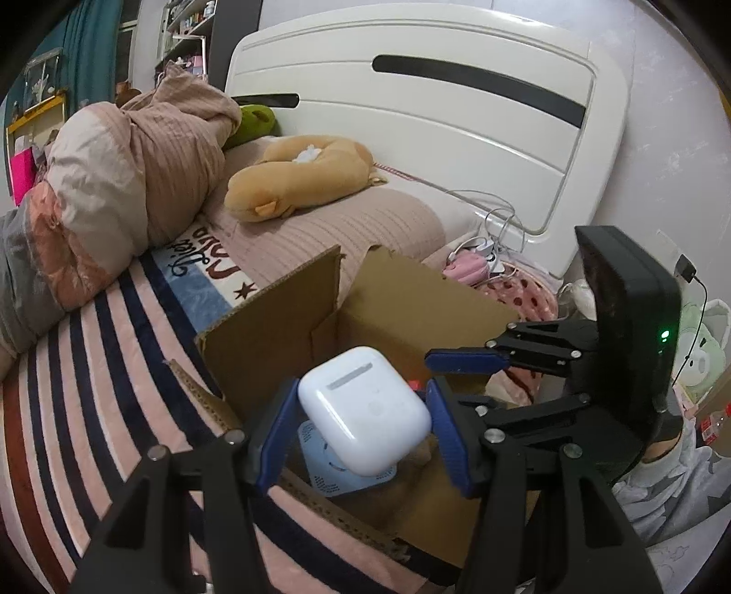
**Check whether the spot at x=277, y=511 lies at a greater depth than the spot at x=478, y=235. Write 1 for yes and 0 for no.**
0

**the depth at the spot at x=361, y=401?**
10.3 cm

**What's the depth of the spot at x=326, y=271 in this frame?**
21.5 cm

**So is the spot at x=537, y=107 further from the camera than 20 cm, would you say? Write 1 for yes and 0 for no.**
1

